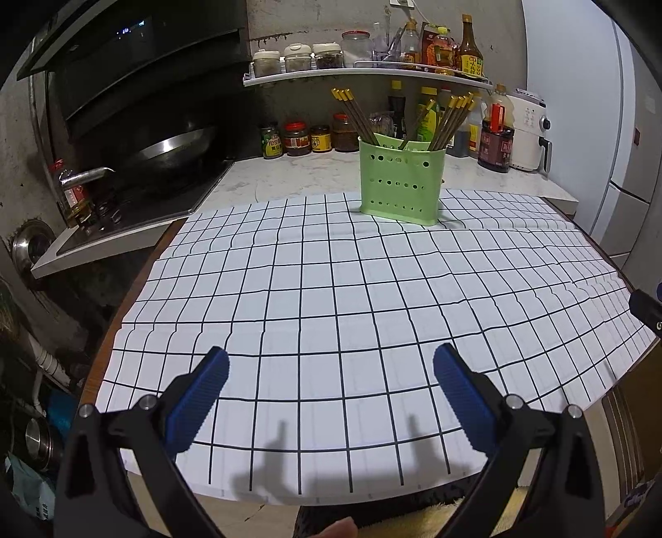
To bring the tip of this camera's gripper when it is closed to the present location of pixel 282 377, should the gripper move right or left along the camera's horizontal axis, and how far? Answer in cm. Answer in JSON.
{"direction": "left", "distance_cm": 4.4}

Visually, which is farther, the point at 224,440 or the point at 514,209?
the point at 514,209

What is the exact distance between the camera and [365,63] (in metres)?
0.538

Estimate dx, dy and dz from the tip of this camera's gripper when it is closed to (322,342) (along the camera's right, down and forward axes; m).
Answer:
(-0.008, 0.029, 0.121)

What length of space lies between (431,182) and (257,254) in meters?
0.288

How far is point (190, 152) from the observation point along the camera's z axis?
0.575m

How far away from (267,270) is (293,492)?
27.1 cm

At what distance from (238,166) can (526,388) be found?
0.925 meters

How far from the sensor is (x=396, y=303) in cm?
28.5

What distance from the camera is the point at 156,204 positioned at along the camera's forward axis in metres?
0.590

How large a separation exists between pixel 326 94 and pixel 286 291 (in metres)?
0.735

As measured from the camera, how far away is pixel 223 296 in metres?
0.308

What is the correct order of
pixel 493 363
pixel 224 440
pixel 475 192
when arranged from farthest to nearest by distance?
pixel 475 192, pixel 493 363, pixel 224 440

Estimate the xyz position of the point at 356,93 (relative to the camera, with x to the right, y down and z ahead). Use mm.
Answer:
(89, -621, 688)

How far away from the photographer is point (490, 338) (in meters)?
0.233

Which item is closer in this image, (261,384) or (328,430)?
(328,430)

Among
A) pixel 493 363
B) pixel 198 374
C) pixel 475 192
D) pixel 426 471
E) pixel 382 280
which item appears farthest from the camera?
pixel 475 192

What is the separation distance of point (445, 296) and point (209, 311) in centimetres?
28.9

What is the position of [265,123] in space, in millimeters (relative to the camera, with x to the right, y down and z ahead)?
(-221, -533, 735)

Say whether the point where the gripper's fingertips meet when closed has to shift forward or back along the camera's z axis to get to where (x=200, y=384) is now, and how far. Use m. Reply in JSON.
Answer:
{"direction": "back", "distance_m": 0.051}

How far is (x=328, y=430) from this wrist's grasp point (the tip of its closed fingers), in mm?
106

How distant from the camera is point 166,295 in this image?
0.318 m

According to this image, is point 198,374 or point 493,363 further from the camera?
point 493,363

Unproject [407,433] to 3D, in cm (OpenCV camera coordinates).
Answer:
(6.4, 12.8, 17.7)

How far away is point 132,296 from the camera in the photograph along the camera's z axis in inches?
12.70

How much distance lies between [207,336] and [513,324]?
0.356 metres

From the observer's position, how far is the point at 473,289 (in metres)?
0.288
